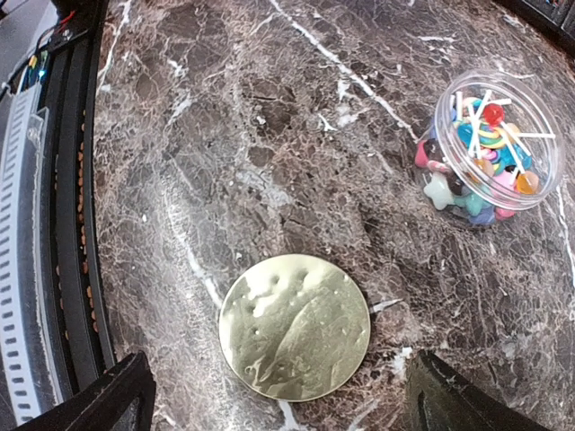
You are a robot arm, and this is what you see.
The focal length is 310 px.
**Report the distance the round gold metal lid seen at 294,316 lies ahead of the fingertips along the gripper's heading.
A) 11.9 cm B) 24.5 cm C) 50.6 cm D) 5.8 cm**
D

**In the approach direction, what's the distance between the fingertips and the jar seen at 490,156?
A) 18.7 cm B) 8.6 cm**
B

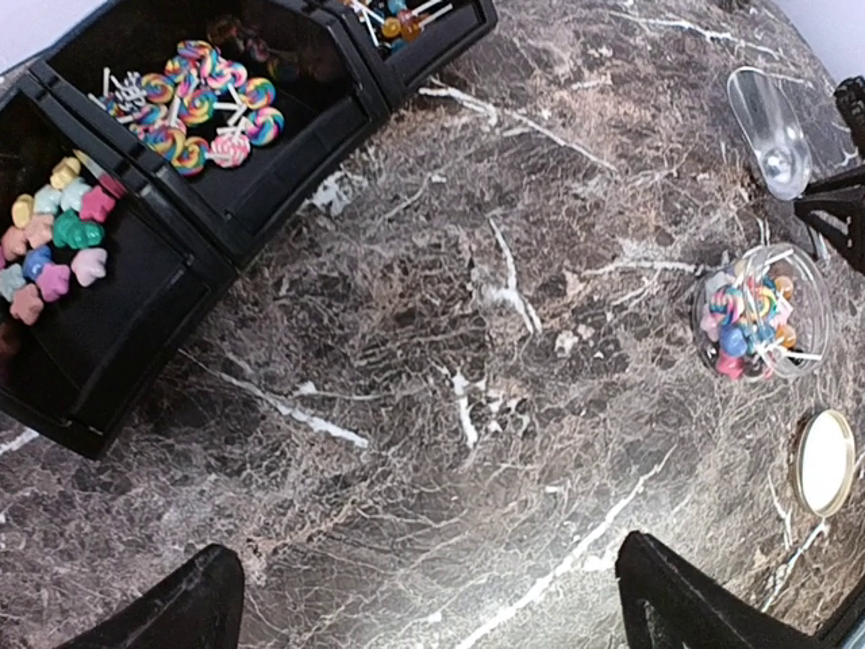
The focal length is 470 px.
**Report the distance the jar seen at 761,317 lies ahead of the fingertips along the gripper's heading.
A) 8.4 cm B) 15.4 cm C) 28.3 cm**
B

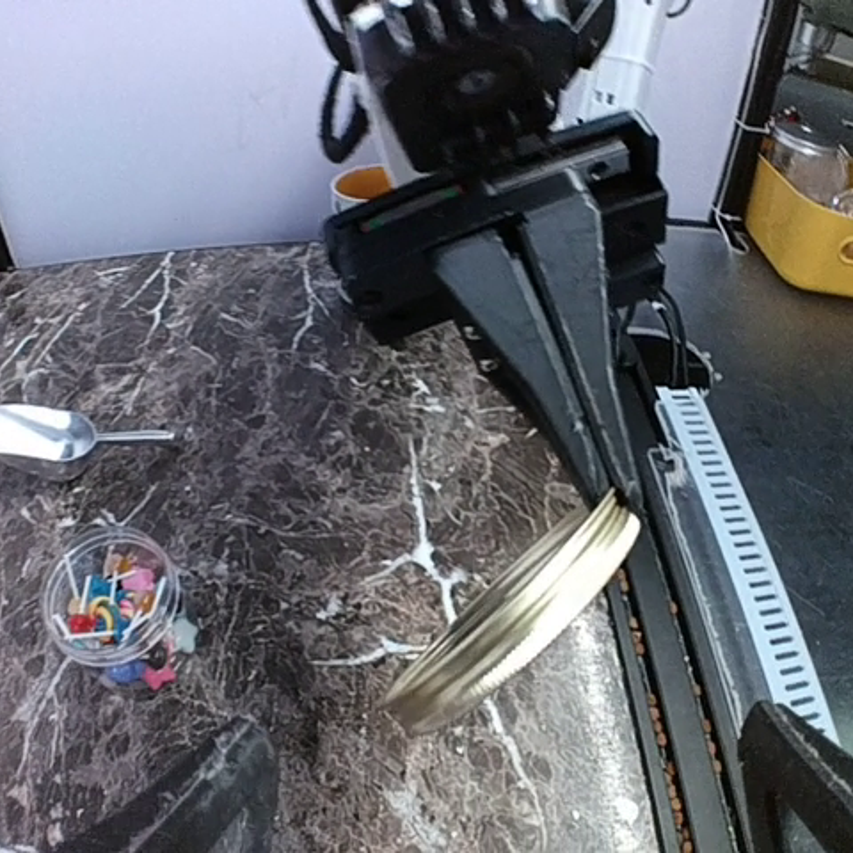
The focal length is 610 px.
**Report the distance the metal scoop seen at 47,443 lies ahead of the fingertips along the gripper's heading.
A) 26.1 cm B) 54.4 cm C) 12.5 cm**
A

